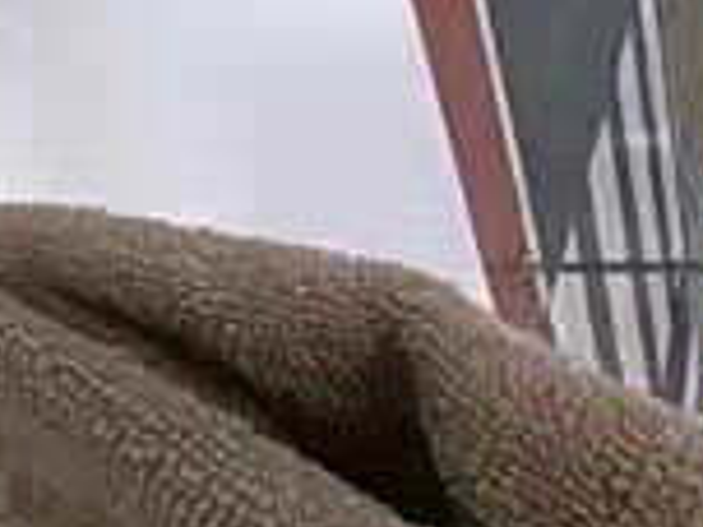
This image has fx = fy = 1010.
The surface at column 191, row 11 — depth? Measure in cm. Approx. 34.3 centimeters
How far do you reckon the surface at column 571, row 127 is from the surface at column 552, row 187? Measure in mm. Approx. 416 millimeters
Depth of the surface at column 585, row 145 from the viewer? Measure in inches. Approx. 180.7 inches
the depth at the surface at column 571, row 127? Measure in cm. Approx. 436.2 centimeters
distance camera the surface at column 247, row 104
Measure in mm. Approx. 375 millimeters
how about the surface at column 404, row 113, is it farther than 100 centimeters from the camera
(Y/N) N
